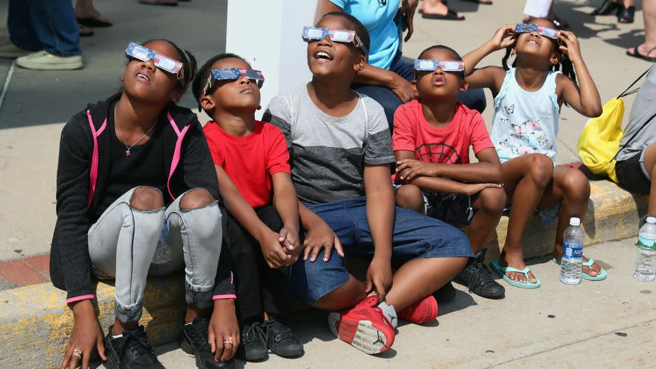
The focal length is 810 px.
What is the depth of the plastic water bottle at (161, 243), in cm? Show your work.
Endpoints: (167, 219), (154, 264)
Real span ≈ 18.4 cm
Span in the image = sqrt((167 - 154)^2 + (264 - 219)^2) = 47 px
Distance from the camera = focal length * real span / span in the image = 810 * 18.4 / 47 = 317.1 cm
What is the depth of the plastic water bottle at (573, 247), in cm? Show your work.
Endpoints: (574, 217), (570, 284)
Real span ≈ 34.9 cm
Span in the image = sqrt((574 - 570)^2 + (284 - 217)^2) = 67 px
Distance from the camera = focal length * real span / span in the image = 810 * 34.9 / 67 = 421.9 cm
